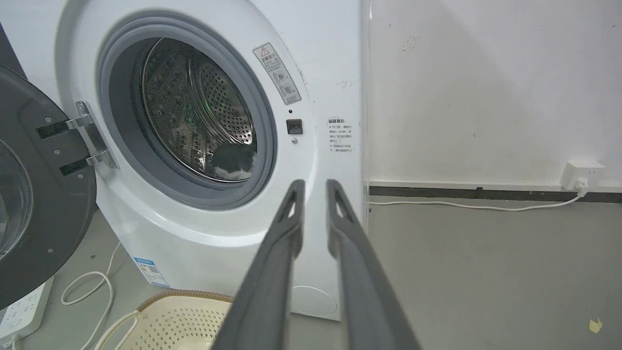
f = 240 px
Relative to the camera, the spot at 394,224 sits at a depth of 82 centimetres.
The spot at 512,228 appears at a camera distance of 73 centimetres.
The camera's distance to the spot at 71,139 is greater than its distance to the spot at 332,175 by 7 centimetres.
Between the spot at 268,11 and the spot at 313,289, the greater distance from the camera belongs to the spot at 313,289.
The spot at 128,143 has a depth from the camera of 46 centimetres.
